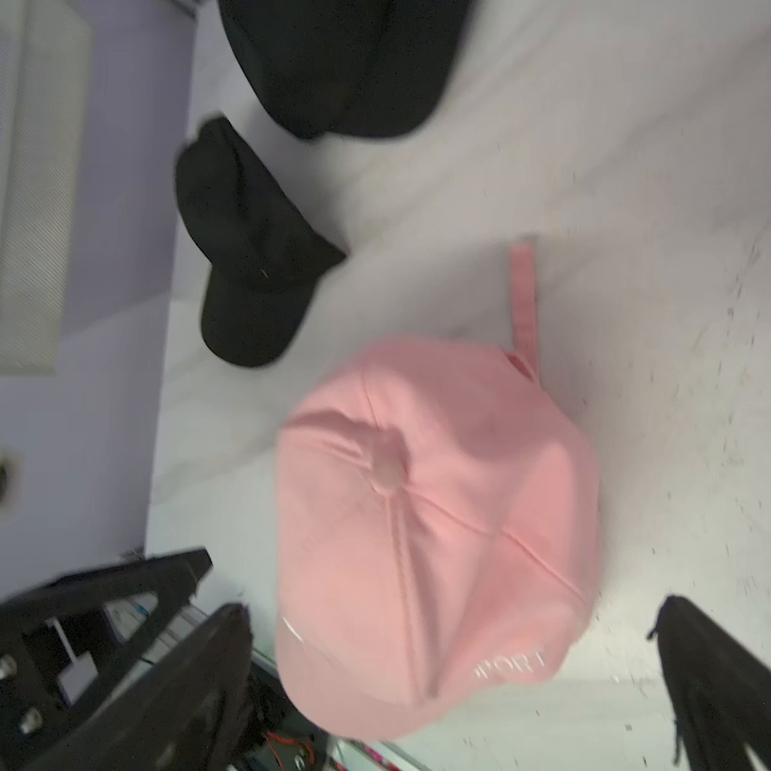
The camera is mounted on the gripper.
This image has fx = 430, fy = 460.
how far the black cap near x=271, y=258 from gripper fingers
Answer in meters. 0.363 m
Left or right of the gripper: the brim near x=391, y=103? Left
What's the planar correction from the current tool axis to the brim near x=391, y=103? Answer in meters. 0.055 m to the left; 0.120 m up
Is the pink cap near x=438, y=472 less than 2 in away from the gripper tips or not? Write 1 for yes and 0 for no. 0
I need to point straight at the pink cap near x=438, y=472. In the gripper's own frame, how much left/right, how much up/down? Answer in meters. 0.006 m to the left; 0.024 m down
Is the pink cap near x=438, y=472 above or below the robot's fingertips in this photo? Above
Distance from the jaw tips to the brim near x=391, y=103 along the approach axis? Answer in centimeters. 37.4 cm
